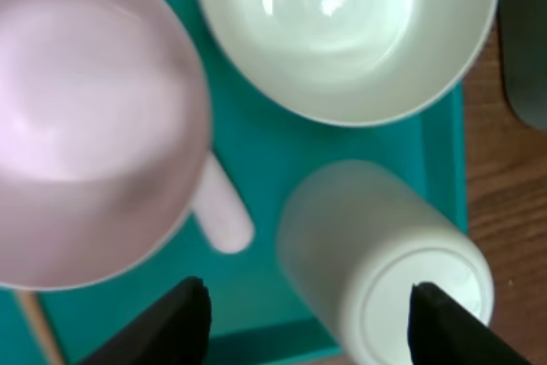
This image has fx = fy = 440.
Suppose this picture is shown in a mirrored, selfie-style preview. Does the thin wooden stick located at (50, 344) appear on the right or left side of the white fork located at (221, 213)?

right

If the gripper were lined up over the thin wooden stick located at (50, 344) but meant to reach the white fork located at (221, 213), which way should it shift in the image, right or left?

right

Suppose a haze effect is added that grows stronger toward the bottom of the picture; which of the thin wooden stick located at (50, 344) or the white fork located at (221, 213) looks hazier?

the thin wooden stick

